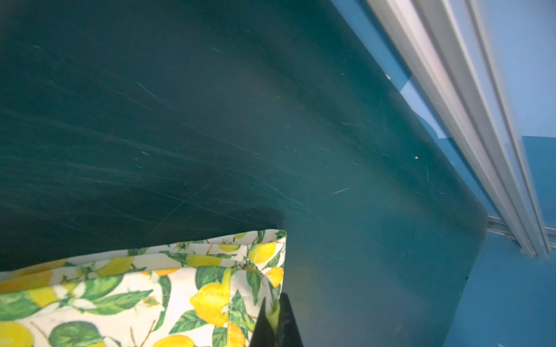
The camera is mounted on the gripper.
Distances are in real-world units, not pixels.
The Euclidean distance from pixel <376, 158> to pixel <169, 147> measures 9 in.
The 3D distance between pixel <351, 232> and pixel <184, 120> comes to 8 in.
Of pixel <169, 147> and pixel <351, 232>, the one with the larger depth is pixel <351, 232>.
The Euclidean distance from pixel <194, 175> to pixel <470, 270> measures 26 in.
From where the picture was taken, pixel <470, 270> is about 19 in away.
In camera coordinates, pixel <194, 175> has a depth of 5 in.
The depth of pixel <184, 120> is 5 in.
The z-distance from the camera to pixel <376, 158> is 9 in.
